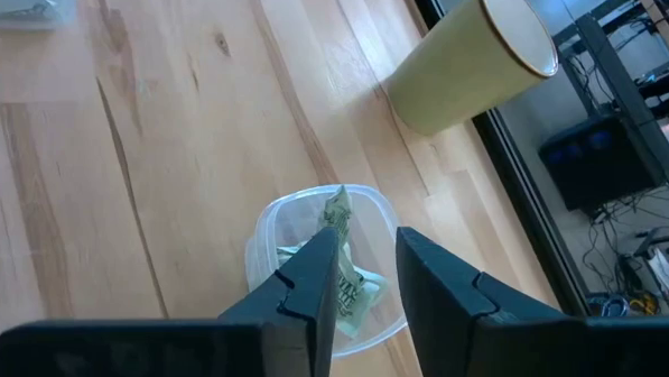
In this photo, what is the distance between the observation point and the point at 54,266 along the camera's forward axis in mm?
168

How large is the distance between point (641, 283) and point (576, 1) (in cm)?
215.8

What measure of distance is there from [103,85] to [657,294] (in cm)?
331.9

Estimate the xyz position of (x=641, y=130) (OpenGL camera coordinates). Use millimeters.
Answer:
(1820, 342, -2097)

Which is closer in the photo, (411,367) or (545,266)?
(411,367)

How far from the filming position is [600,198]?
226.5 centimetres

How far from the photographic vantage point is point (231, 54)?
0.872ft

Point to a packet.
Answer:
[340, 213]

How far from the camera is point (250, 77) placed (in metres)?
0.27

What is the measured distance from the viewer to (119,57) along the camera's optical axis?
220mm

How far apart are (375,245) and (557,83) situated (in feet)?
10.27

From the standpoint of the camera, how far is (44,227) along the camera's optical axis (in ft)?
0.56

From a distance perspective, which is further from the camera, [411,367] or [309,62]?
[309,62]

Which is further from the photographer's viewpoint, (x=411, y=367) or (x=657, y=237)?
(x=657, y=237)

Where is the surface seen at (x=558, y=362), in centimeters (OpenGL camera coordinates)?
(2.7, -2.1, -4.3)

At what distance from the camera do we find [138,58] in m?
0.23

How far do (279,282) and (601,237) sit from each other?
122.05 inches

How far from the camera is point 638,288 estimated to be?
2477 millimetres
